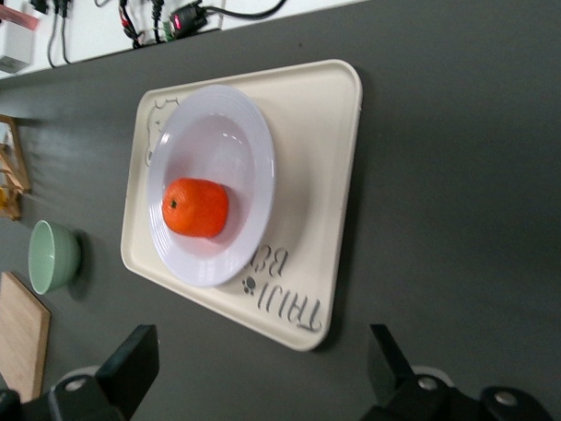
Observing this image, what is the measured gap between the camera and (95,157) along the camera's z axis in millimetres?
659

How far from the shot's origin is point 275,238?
36.2 centimetres

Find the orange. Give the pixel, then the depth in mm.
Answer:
(196, 207), 370 mm

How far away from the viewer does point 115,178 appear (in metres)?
0.602

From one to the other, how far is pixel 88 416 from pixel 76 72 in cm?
83.7

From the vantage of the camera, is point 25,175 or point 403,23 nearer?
point 403,23

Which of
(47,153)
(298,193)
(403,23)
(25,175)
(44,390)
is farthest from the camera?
(25,175)

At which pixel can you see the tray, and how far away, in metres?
(322, 155), 0.332 metres

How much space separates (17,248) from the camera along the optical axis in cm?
93.2

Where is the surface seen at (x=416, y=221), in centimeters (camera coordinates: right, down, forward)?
(10.5, 0.9, 27.5)

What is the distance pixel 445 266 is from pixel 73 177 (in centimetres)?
72.0

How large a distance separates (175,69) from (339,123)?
0.990 feet

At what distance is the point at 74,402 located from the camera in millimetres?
100

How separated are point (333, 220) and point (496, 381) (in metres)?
0.165

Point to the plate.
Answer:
[249,145]

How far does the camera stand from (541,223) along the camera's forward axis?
0.737 ft

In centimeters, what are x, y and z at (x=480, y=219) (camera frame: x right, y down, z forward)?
(13.9, 0.6, 24.7)

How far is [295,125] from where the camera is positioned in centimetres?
35.7

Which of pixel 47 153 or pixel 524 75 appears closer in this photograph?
pixel 524 75

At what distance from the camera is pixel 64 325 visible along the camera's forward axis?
703mm
